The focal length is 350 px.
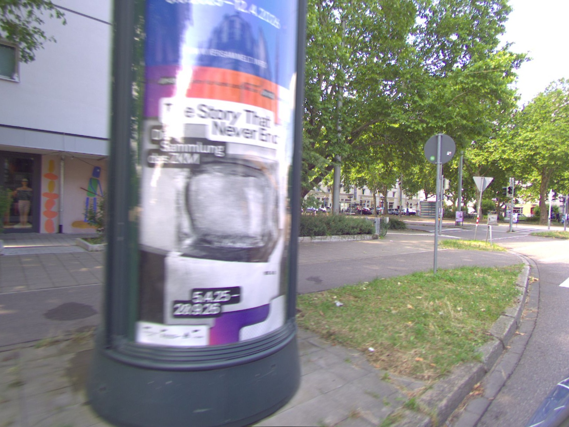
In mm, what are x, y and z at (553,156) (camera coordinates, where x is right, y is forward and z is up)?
(31755, 41590, 6496)

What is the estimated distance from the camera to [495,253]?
11824 mm

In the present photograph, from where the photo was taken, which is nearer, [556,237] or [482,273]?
[482,273]

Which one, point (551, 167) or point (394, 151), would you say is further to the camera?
point (551, 167)

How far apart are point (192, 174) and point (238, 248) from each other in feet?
24.4

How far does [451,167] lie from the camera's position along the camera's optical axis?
5490 centimetres

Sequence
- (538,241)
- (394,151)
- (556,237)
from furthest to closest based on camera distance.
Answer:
(394,151), (556,237), (538,241)

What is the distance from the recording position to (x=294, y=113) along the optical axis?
8.89 feet

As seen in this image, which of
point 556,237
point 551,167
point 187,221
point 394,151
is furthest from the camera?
point 551,167

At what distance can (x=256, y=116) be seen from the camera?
2347mm

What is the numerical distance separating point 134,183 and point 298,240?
982 centimetres

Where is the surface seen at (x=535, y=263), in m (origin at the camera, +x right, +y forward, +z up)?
(7.27, 10.24, -1.39)

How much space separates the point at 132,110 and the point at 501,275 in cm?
762

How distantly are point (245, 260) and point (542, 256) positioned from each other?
1037 centimetres

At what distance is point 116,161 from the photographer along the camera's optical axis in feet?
7.47

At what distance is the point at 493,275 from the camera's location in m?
7.37

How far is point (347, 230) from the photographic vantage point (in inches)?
535

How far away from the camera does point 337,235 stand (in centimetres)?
1320

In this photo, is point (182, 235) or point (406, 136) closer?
point (182, 235)

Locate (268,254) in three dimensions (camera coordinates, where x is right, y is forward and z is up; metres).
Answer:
(-0.40, 8.69, -0.98)

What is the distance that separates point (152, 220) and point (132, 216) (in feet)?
0.44

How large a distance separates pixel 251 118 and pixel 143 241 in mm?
1054

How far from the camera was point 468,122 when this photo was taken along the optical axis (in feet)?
75.5
